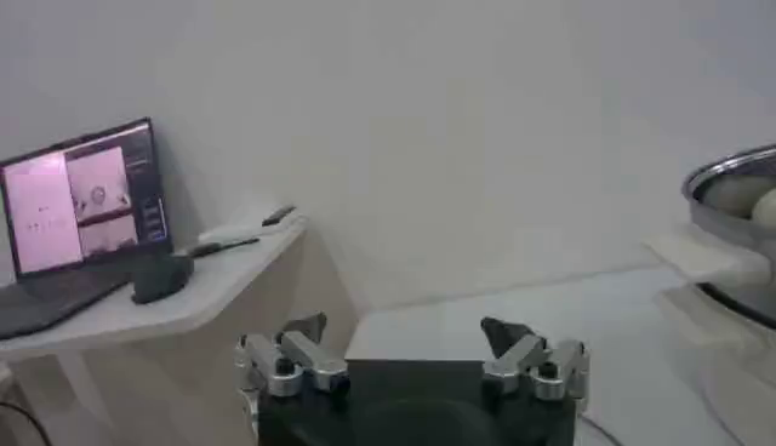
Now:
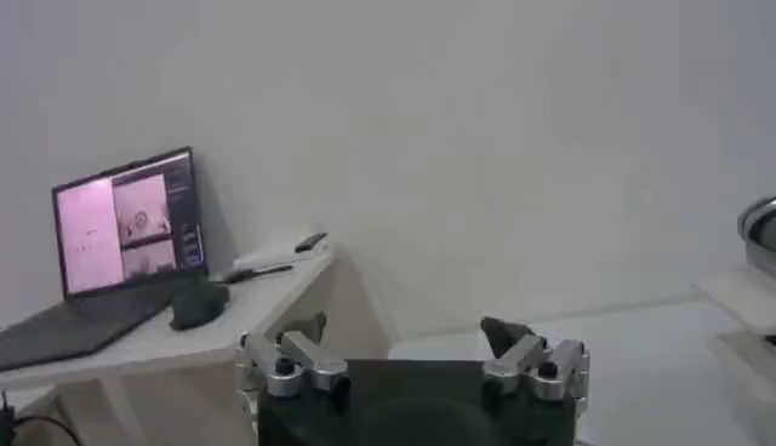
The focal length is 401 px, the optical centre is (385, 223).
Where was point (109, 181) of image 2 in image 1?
[61, 155]
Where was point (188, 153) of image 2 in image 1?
[147, 124]
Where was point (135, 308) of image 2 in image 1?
[94, 285]
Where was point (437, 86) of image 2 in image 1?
[403, 56]
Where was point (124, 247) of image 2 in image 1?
[81, 224]
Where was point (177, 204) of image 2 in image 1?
[137, 177]
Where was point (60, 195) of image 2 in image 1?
[7, 171]
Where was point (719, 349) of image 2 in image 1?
[664, 304]
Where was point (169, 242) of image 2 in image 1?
[129, 218]
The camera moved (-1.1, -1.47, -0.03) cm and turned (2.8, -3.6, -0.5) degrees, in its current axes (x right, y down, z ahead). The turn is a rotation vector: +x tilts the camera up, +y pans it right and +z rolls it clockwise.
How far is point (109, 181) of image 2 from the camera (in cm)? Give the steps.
In image 1: (61, 155)
Lens distortion: small
Without the rotation = (61, 155) rotated by (-2.8, 3.6, 0.5) degrees = (103, 175)
Disparity in x = 103 − 109 = -6 px, too small to triangulate
Depth by eye ≈ 83.4 cm
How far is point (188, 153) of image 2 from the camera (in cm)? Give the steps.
In image 1: (147, 124)
Lens distortion: small
Without the rotation = (147, 124) rotated by (-2.8, 3.6, 0.5) degrees = (183, 146)
Disparity in y = 146 − 153 = -7 px, too small to triangulate
Depth by eye ≈ 78.0 cm
